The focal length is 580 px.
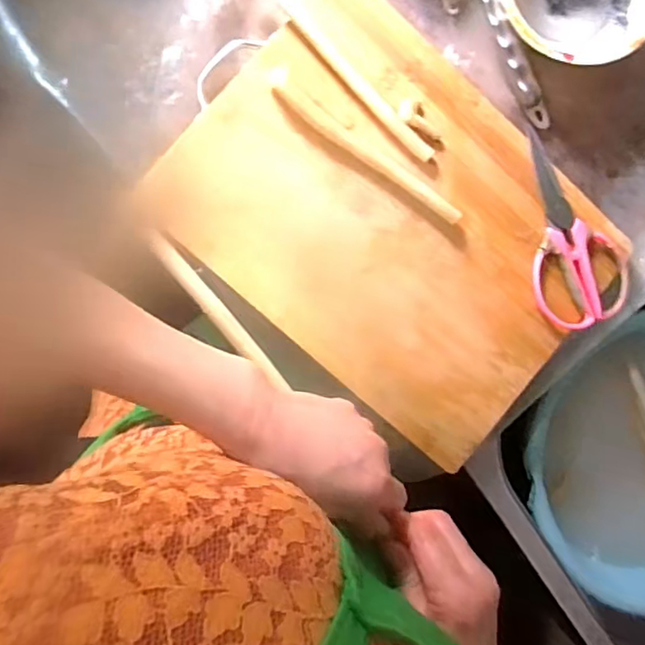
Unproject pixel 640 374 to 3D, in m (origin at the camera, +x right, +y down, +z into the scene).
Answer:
(0.372, 0.059, 0.675)

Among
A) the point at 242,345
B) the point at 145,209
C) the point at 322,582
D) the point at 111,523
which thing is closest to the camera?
the point at 111,523

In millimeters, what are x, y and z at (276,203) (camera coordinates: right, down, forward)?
(-40, -106, 514)

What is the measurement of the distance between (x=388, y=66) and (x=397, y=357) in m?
0.260

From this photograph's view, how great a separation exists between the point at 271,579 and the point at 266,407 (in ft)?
0.329

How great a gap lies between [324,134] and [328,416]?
0.275 meters

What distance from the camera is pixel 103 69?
496 mm

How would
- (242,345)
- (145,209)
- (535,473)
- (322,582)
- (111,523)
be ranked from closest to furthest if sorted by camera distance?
(111,523), (322,582), (242,345), (145,209), (535,473)

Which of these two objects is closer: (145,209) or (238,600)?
(238,600)

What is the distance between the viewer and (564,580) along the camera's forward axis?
59.2cm

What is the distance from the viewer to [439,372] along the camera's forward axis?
52.8 centimetres

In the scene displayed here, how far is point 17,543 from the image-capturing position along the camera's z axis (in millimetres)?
181

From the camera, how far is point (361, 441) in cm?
33.0

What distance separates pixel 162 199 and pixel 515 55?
347mm

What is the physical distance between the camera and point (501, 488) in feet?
1.881

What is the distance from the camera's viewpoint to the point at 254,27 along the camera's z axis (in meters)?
0.514

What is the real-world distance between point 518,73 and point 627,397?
39.0 centimetres

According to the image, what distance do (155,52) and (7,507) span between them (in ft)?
1.418

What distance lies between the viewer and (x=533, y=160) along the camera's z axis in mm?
530

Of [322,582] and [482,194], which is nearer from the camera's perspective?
[322,582]

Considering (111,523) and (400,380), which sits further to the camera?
(400,380)

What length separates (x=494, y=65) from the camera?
0.538 meters

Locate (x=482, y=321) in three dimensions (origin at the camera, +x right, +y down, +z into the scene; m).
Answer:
(0.148, -0.002, 0.536)
